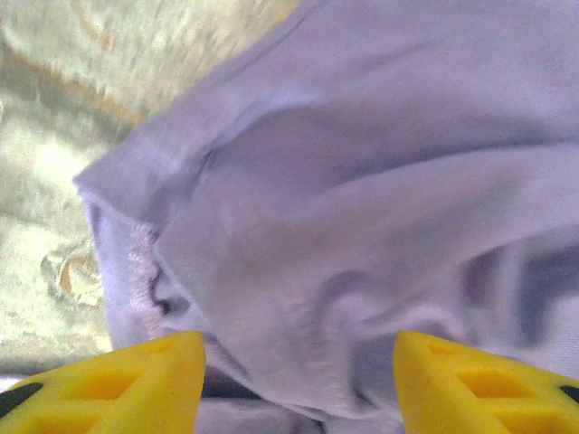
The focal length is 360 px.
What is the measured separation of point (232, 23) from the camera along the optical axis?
3.48 inches

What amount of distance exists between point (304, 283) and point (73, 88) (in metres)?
0.083

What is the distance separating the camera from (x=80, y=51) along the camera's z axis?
0.091m

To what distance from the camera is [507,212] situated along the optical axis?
0.097 meters

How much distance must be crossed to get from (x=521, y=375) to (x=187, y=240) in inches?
3.35

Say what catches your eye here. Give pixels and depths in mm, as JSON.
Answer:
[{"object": "stitched hem", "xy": [144, 276], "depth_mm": 107}]

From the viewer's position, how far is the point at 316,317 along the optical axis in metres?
0.108

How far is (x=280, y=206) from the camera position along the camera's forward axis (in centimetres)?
9.9

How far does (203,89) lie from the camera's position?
93mm

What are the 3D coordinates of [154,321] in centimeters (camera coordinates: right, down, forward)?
(-4.4, 3.3, 11.2)

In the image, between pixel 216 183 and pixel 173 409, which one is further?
pixel 216 183

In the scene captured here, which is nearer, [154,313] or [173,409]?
[173,409]

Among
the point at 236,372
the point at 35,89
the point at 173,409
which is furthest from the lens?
the point at 236,372

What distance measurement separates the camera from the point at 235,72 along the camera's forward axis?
0.092m

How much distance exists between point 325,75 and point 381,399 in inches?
4.03

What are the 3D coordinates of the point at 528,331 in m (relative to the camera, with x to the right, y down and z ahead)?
(0.073, 0.035, 0.109)

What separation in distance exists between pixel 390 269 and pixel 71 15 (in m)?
0.109

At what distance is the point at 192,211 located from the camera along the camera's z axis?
10.2 centimetres
